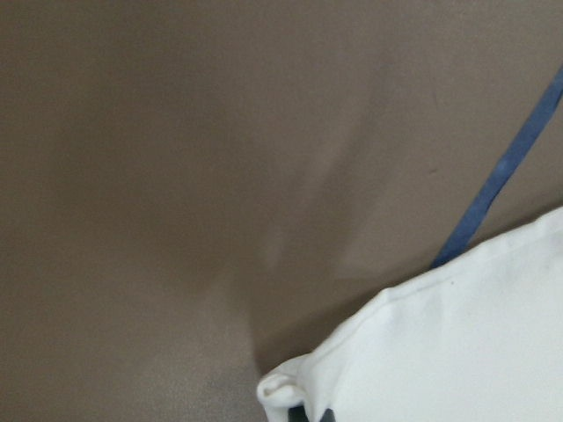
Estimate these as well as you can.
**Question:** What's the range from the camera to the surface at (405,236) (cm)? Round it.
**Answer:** Approx. 17 centimeters

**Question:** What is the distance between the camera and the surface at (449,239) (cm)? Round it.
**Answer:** Approx. 18 centimeters

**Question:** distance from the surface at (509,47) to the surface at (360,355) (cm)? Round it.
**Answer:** Approx. 14 centimeters

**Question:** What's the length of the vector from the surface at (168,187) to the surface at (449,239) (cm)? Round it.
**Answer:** Approx. 12 centimeters

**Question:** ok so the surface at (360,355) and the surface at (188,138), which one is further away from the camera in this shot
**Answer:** The surface at (360,355)

